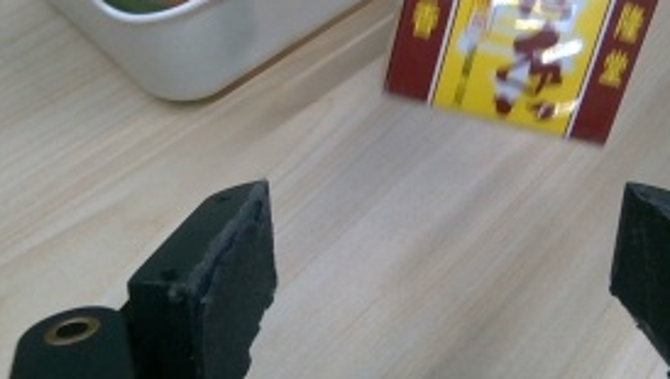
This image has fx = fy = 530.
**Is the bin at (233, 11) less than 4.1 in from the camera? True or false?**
false

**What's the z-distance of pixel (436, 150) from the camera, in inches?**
8.0 in

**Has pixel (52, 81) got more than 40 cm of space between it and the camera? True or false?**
false

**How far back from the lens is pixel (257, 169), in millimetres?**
205 mm

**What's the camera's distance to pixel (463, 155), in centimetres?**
20.2 cm

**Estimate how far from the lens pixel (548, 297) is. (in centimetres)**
16.8 cm

